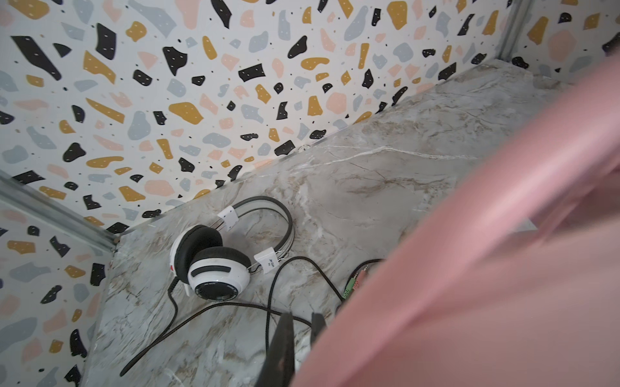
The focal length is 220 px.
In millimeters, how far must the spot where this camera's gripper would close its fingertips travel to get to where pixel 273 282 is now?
311

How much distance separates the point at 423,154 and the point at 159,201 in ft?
2.173

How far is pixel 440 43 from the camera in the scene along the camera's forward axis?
55.1cm

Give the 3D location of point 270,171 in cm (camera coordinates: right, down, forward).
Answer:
(-9.4, -7.9, 56.8)

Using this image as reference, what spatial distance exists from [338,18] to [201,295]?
0.557 meters

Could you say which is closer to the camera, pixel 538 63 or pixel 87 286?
pixel 87 286

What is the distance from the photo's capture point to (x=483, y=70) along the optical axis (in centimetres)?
58.3

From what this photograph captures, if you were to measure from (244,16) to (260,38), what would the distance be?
41mm

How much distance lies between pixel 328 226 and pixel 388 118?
13.23 inches

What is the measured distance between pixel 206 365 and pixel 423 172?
1.663 feet

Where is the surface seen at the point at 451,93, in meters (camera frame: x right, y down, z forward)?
(0.377, -0.266, 0.561)

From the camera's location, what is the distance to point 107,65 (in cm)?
37.4

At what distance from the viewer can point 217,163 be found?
568 millimetres

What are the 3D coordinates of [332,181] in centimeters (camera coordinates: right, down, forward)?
(6.1, -4.7, 49.3)

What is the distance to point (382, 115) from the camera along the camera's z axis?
1.912 feet

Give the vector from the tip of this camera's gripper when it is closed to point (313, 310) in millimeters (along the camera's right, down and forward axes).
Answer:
(13, 110, 254)

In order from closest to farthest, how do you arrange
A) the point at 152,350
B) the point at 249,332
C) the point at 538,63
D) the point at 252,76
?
the point at 249,332 < the point at 152,350 < the point at 252,76 < the point at 538,63

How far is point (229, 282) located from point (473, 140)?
544 mm

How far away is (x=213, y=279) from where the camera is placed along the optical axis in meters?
0.331

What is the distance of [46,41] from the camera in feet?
1.094

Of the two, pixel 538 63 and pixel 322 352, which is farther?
pixel 538 63

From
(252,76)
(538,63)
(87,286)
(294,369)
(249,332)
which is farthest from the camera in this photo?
(538,63)

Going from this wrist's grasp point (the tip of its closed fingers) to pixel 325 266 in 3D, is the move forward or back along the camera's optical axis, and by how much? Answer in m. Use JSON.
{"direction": "forward", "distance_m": 0.290}

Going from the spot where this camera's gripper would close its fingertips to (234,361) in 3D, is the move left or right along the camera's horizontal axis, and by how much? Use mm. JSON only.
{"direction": "left", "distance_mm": 109}

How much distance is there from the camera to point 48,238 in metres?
0.474

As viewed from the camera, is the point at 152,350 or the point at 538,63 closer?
the point at 152,350

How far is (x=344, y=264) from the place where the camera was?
0.377 m
